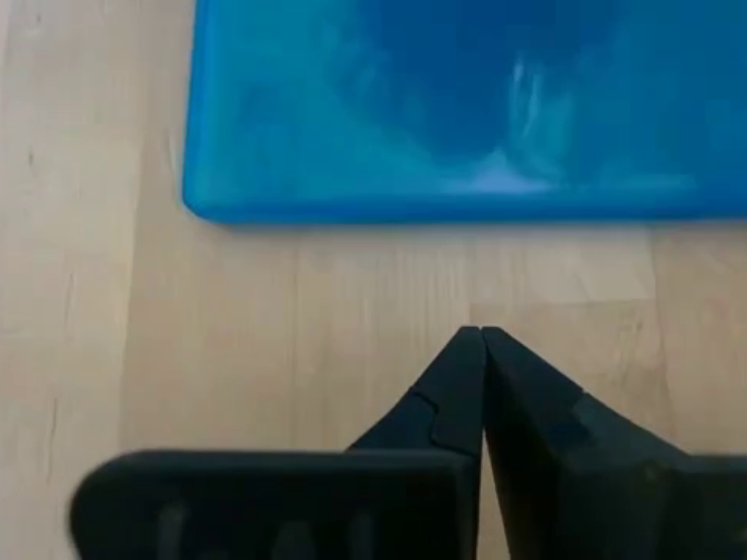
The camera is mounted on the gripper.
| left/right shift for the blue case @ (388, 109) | 0.9 in to the left |
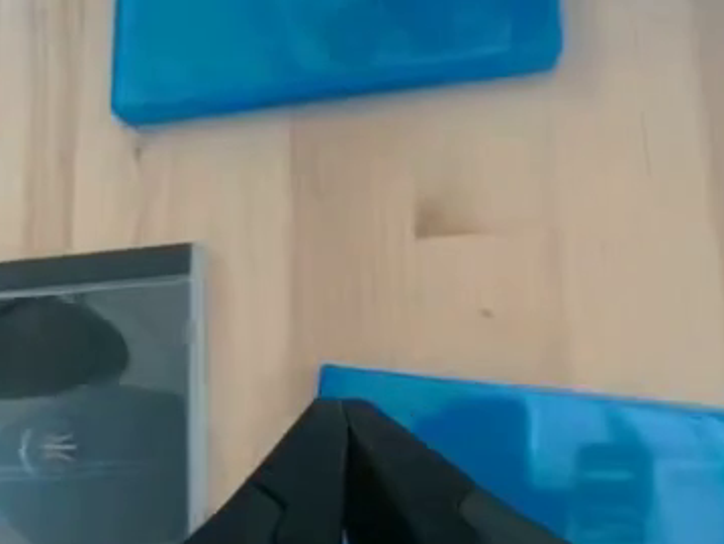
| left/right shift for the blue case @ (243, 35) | 1.0 in to the left |
